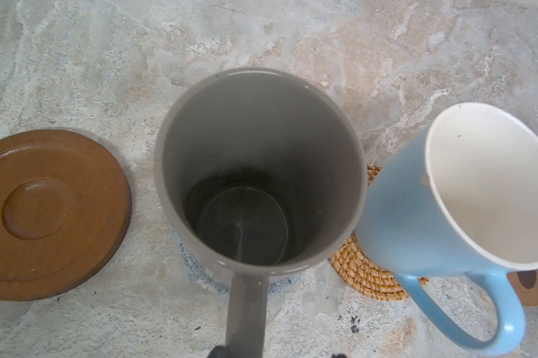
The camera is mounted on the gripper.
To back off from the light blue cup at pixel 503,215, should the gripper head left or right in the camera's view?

left

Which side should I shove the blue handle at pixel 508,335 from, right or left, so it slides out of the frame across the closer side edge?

left

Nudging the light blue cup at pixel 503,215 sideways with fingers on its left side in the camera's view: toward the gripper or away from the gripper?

away from the gripper

